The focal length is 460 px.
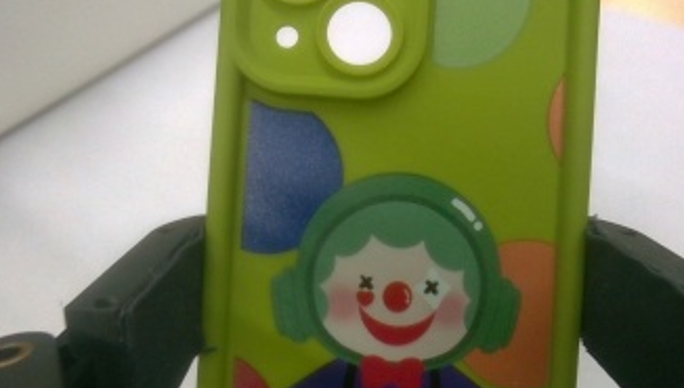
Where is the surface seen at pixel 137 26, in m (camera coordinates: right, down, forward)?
(-0.130, -0.107, 0.293)

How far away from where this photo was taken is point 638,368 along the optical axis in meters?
0.070

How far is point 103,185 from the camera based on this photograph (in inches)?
9.42

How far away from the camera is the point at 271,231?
7.9 cm

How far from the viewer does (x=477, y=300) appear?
0.255ft

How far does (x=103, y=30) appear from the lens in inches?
10.94

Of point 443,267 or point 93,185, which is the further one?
point 93,185

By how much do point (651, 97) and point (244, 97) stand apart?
0.871 feet

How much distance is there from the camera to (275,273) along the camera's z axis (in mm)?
80

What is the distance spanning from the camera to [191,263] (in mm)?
74

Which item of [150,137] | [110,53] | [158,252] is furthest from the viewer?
[110,53]

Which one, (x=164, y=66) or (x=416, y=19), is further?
(x=164, y=66)

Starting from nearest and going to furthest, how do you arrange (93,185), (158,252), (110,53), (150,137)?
1. (158,252)
2. (93,185)
3. (150,137)
4. (110,53)

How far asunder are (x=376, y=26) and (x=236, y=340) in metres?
0.060

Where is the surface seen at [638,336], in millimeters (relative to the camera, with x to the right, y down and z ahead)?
(46, 22, 70)

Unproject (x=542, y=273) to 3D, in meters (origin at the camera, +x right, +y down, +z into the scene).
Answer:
(0.035, 0.014, 0.078)

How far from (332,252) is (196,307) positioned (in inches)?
0.98

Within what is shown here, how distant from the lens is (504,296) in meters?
0.078

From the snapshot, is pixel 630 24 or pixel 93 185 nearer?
pixel 93 185

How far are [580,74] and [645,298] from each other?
1.48 inches

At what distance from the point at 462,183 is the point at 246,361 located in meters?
0.049

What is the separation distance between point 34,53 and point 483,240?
0.906ft

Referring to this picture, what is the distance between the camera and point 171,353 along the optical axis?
6.8 centimetres
